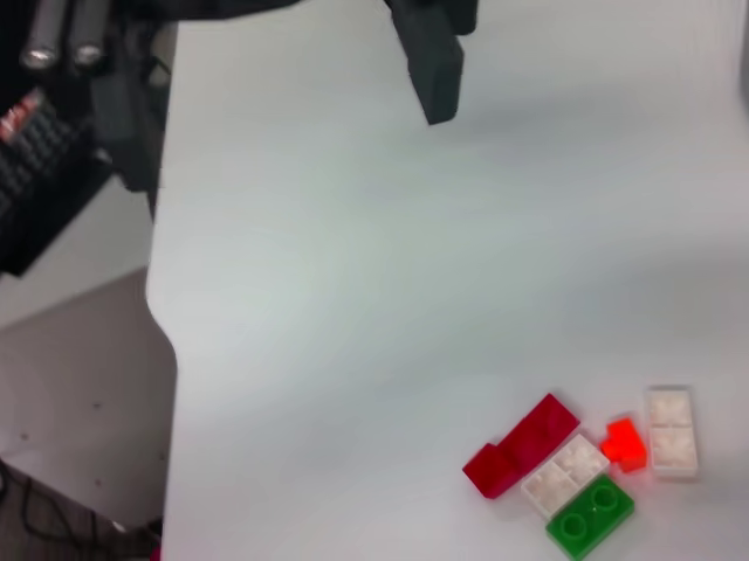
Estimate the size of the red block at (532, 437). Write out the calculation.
Real size ≈ 4.8 cm
Edge pixels: (475, 484), (567, 410)
Size in pixels = sqrt((567 - 475)^2 + (484 - 410)^2) = 118 px
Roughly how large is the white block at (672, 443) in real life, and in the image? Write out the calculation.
Real size ≈ 3.7 cm
Edge pixels: (669, 388), (675, 477)
Size in pixels = sqrt((675 - 669)^2 + (477 - 388)^2) = 89 px
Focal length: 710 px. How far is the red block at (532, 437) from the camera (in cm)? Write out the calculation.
Distance from the camera = focal length * real size / size in pixels = 710 * 4.8 / 118 = 28.9 cm
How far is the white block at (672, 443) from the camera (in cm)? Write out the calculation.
Distance from the camera = focal length * real size / size in pixels = 710 * 3.7 / 89 = 29.5 cm
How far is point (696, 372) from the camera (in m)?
0.292
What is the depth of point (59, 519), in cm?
112.1
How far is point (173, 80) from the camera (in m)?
0.524
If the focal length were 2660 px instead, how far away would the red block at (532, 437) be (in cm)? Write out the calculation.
Distance from the camera = focal length * real size / size in pixels = 2660 * 4.8 / 118 = 108.2 cm
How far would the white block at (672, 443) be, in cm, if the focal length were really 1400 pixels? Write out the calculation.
Distance from the camera = focal length * real size / size in pixels = 1400 * 3.7 / 89 = 58.2 cm
